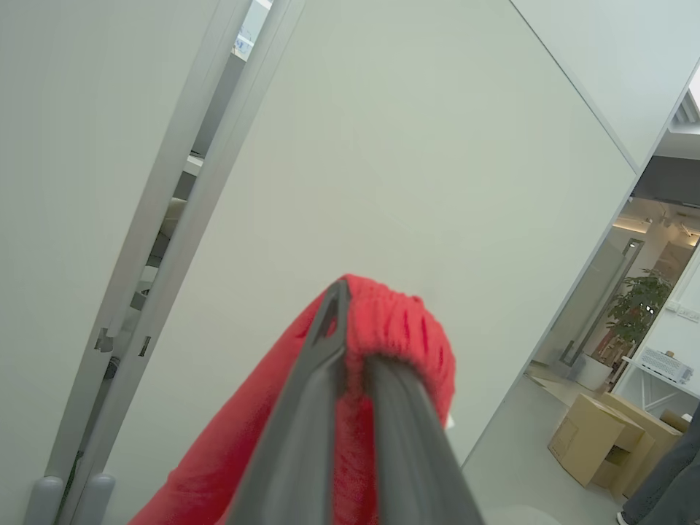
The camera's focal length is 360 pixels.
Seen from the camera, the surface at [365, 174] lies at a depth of 22.8 inches.
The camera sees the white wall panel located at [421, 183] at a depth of 24.7 inches.
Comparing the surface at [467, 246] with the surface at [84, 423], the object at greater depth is the surface at [467, 246].
